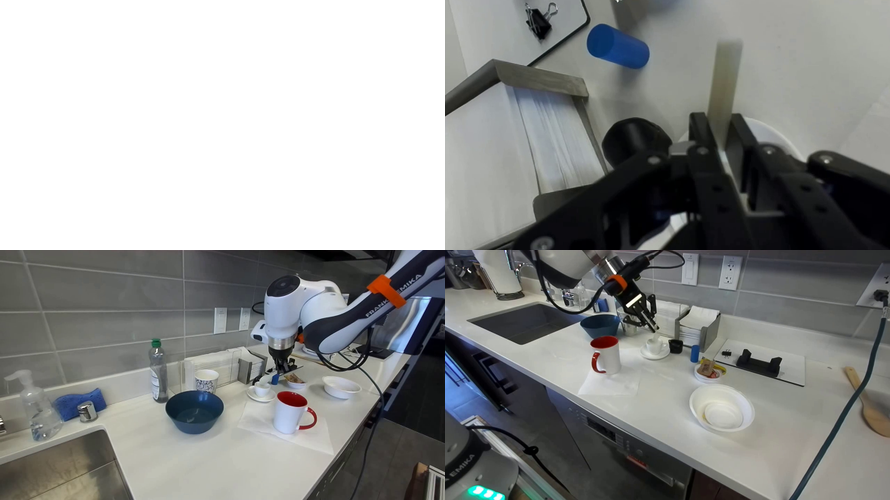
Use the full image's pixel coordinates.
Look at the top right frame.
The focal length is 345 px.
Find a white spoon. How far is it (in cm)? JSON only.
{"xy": [724, 86], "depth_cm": 16.1}
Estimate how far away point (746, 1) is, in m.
0.303
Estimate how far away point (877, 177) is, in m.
0.111
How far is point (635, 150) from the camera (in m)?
0.288
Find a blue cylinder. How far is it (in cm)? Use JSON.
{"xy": [618, 46], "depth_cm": 29.9}
